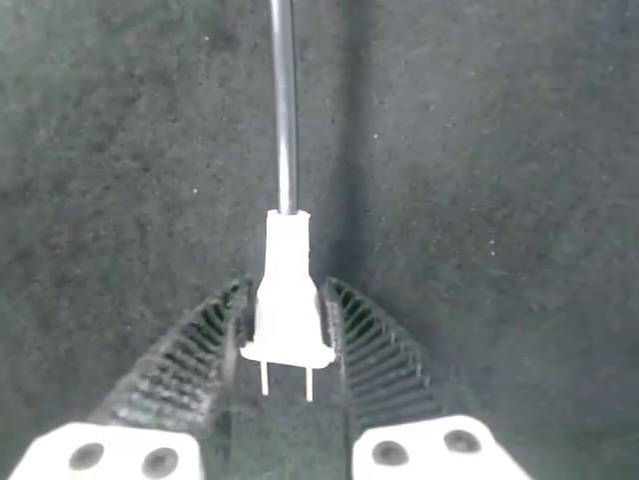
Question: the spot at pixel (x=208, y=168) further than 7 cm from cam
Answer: Yes

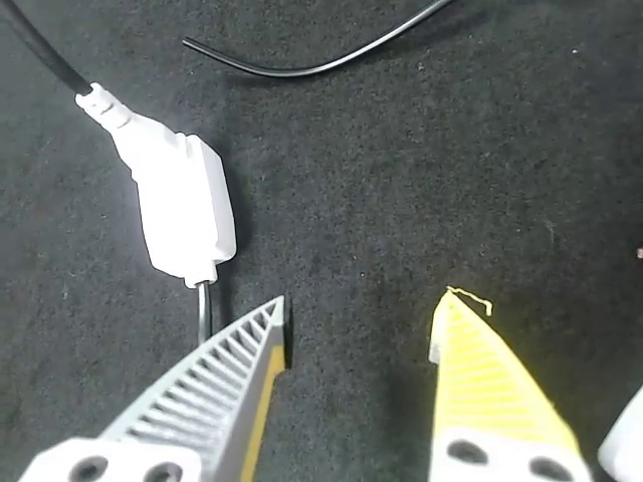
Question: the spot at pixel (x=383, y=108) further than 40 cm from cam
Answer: No

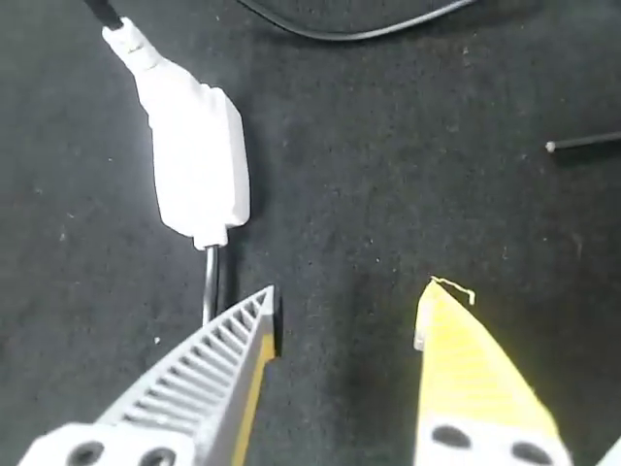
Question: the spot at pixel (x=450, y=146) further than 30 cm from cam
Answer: No

